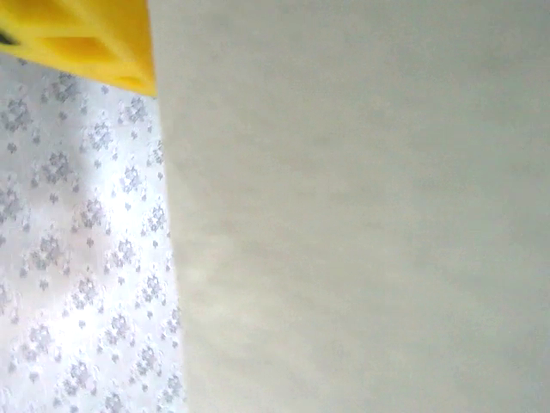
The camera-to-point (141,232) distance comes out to 24.1 inches.
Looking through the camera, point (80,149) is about 21.2 inches away.
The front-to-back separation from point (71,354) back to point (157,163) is 4.8 inches.
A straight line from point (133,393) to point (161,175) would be 15.7 inches long.
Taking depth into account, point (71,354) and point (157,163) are 13.7 inches apart.
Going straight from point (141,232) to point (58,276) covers 5.8 inches.
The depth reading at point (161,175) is 25.4 inches.
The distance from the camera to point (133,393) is 23.2 inches.
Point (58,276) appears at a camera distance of 20.0 inches.
